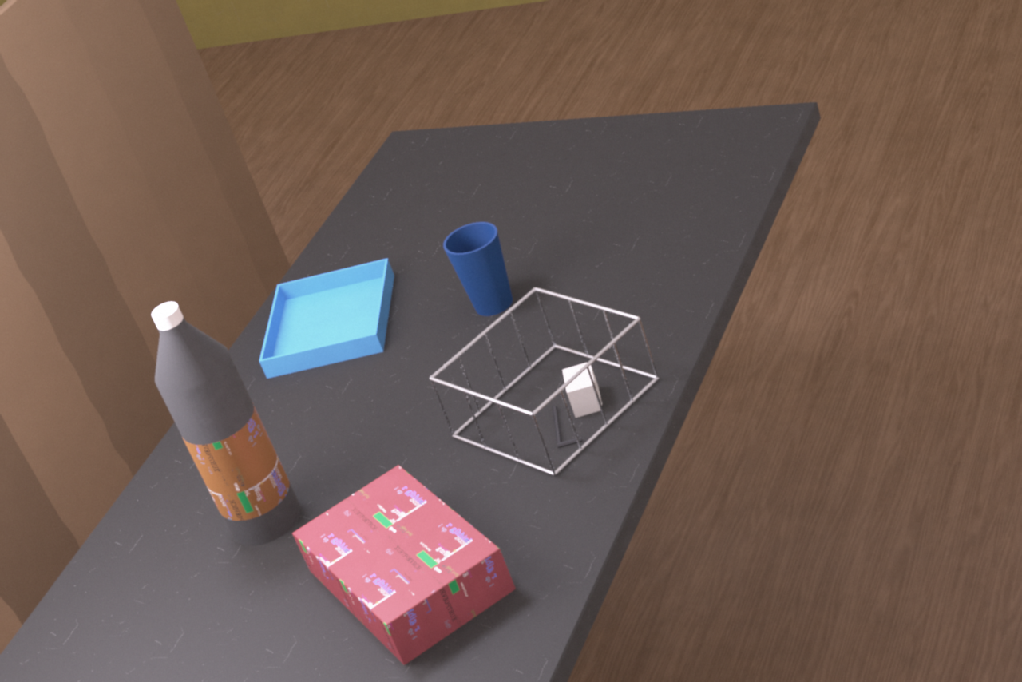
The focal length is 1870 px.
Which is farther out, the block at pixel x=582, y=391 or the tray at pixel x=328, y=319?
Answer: the tray
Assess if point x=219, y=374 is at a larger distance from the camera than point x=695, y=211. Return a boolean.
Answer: false
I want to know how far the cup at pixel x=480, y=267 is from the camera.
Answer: ~237 centimeters
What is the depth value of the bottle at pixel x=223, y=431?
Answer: ~208 centimeters
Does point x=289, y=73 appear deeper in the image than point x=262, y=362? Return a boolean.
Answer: true
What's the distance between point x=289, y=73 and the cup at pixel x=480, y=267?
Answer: ~284 centimeters
